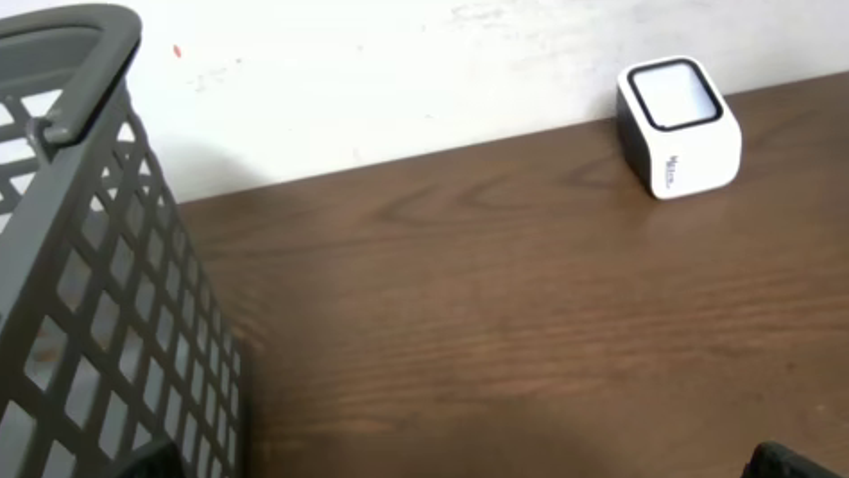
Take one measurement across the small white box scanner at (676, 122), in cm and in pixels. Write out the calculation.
Real size ≈ 13.5 cm
Edge pixels: (661, 60), (694, 192)
Size in the image = √((694 − 661)² + (192 − 60)²) = 136 px
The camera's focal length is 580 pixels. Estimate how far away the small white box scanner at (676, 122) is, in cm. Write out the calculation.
Distance = focal length × real size / size in the image = 580 × 13.5 / 136 = 57.6 cm
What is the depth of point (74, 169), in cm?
22.0
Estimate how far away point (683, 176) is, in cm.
54.3
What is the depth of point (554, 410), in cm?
41.5
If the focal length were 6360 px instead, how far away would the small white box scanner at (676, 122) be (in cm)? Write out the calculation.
Distance = focal length × real size / size in the image = 6360 × 13.5 / 136 = 631.3 cm
